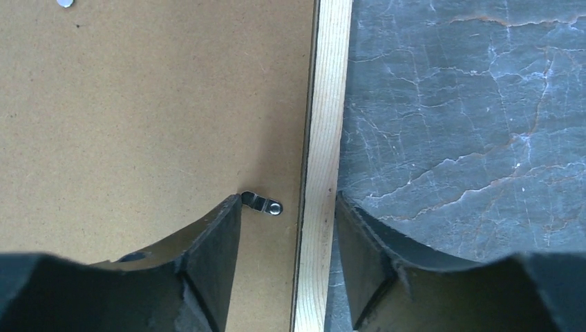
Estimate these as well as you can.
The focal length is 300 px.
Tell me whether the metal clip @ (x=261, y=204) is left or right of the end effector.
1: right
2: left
2
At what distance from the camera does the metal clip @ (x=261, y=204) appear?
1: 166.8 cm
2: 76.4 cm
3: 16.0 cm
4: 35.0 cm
3
